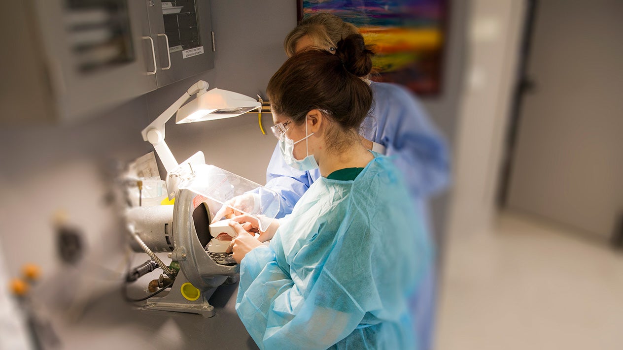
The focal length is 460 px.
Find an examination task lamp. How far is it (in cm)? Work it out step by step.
Location: (193, 114)
Edges: (160, 160), (226, 90)
Apparent size = sqrt((226 - 160)^2 + (160 - 90)^2) = 96 px
True size ≈ 21.6 cm
Distance = focal length * true size / apparent size = 460 * 21.6 / 96 = 103.5 cm
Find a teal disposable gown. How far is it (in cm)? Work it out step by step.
Location: (339, 268)
Edges: (260, 346), (408, 199)
Apparent size = sqrt((408 - 260)^2 + (346 - 199)^2) = 209 px
True size ≈ 43.0 cm
Distance = focal length * true size / apparent size = 460 * 43.0 / 209 = 94.6 cm
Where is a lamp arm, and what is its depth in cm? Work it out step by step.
Location: (160, 122)
Edges: (155, 152), (199, 80)
Apparent size = sqrt((199 - 155)^2 + (152 - 80)^2) = 84 px
True size ≈ 17.1 cm
Distance = focal length * true size / apparent size = 460 * 17.1 / 84 = 93.6 cm
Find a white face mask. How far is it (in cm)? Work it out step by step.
Location: (290, 153)
Edges: (281, 136), (311, 169)
Apparent size = sqrt((311 - 281)^2 + (169 - 136)^2) = 45 px
True size ≈ 10.7 cm
Distance = focal length * true size / apparent size = 460 * 10.7 / 45 = 109.4 cm
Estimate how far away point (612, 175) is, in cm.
45.7
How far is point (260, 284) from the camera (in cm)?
102.6
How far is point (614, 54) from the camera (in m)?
0.438
